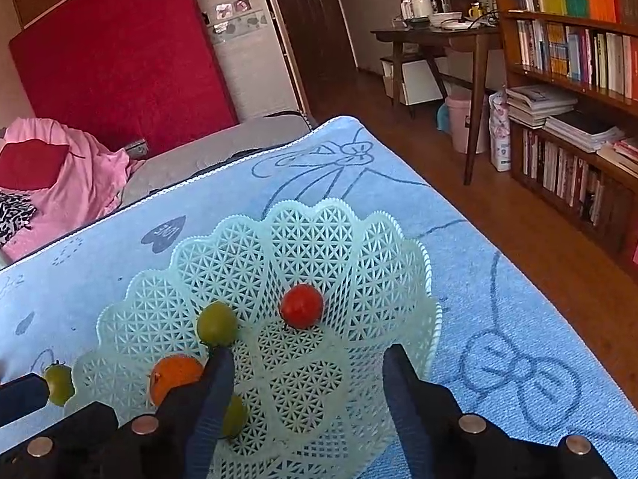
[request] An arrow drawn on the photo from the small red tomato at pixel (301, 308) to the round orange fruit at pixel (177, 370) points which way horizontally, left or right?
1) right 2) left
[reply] 2) left
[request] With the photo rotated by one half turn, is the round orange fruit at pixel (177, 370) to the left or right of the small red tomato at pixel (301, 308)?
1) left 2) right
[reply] 2) right
